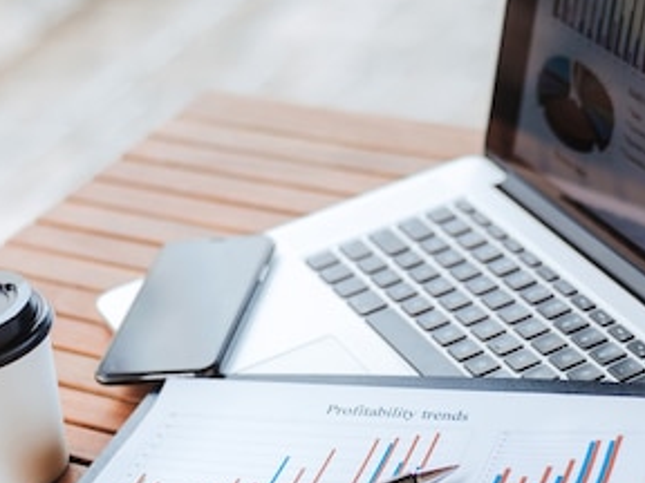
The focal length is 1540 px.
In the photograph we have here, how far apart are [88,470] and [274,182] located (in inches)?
13.8

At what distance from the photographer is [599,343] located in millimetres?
886

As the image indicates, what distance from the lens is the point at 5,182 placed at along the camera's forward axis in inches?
92.5

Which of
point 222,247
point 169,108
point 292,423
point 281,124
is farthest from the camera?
point 169,108

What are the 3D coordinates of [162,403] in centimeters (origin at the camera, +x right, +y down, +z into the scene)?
(-9, 9, 89)

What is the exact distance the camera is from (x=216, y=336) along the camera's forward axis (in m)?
0.94

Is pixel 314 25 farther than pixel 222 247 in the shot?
Yes

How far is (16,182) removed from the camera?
7.69 feet

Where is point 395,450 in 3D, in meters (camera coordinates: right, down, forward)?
(0.04, 0.11, 0.82)

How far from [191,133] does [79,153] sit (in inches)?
46.7

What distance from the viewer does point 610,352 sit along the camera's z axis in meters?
0.88

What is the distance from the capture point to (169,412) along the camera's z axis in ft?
2.90

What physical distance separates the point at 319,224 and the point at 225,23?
1.72 metres

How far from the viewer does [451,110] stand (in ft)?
7.81

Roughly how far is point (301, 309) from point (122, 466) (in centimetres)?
17

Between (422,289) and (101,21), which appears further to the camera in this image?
(101,21)

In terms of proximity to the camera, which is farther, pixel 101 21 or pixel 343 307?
pixel 101 21

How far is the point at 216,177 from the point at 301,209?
92 mm

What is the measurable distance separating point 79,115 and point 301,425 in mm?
1717

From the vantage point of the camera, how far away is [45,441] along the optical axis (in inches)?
33.9

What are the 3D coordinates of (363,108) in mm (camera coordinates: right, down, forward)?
(64, -206, 2385)

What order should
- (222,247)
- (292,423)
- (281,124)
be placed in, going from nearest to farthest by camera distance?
(292,423) < (222,247) < (281,124)

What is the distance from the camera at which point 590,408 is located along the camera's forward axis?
817mm
